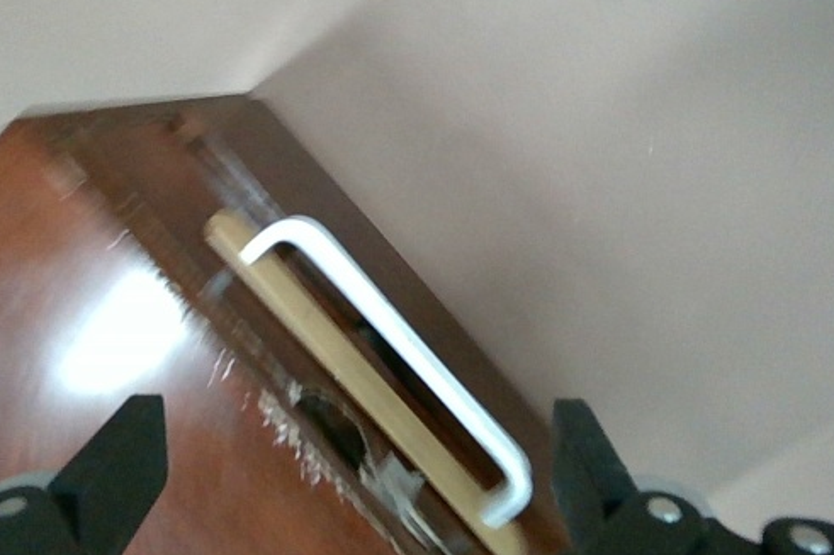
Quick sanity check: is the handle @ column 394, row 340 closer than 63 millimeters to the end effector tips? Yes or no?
no
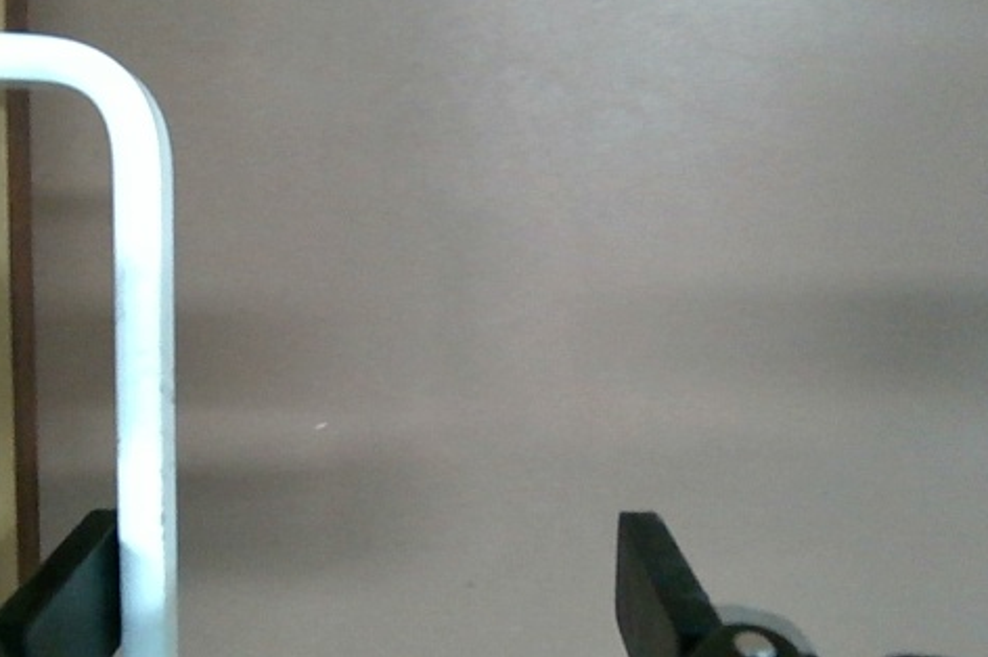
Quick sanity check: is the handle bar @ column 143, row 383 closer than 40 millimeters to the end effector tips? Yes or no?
no
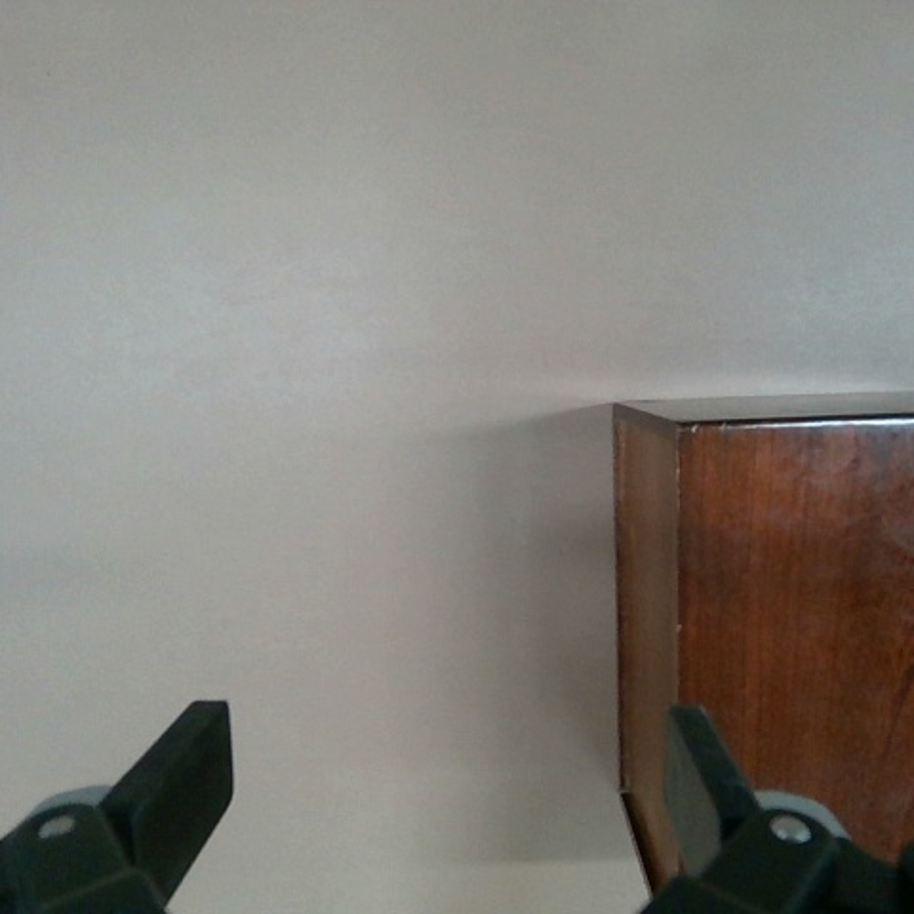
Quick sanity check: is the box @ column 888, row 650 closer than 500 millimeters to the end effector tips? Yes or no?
yes
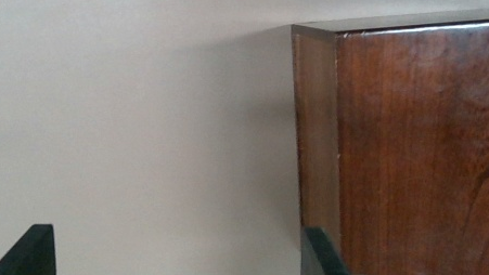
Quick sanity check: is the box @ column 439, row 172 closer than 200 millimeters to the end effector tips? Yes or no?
no
